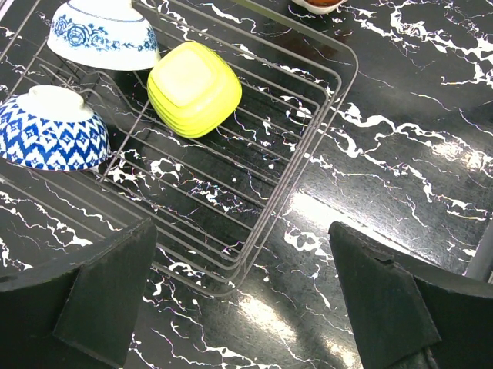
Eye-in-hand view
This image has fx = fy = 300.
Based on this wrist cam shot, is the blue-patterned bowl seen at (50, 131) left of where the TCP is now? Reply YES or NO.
YES

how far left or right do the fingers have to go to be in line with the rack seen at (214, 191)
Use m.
0.040 m left.

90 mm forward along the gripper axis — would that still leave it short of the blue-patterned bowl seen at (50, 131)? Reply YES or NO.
YES

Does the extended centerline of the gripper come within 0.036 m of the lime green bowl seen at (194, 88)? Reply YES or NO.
NO

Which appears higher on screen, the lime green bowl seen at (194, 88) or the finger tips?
The lime green bowl seen at (194, 88) is higher in the image.

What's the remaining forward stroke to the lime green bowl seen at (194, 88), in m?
0.206 m in the pointing direction.

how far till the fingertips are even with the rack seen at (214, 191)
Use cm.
Approx. 15.6 cm.

